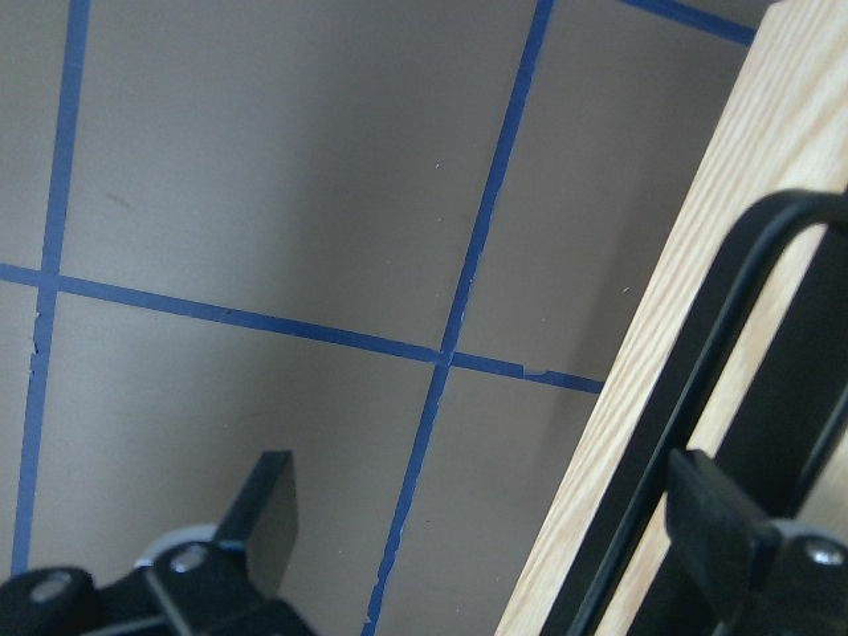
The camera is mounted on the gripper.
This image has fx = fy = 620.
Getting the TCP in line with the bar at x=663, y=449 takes 4cm right and 1cm up.
